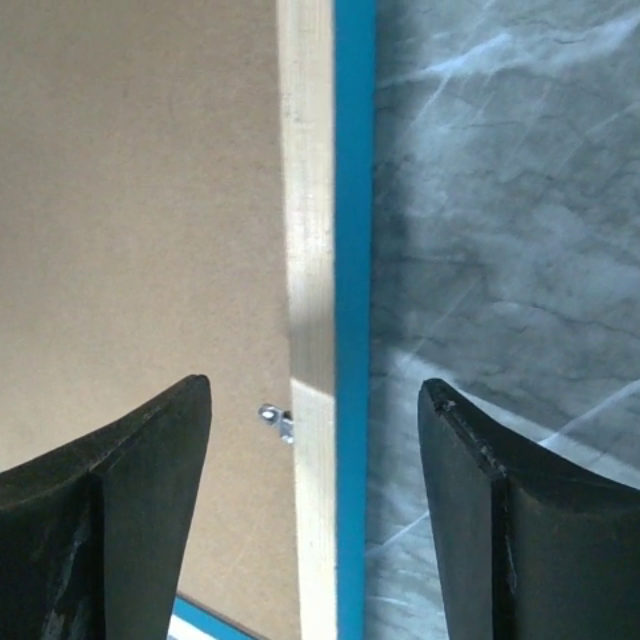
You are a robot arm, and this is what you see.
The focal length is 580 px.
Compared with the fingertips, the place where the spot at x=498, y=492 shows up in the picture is lower.
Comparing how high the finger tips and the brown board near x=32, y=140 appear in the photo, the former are lower.
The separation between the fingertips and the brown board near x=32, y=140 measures 137 millimetres.
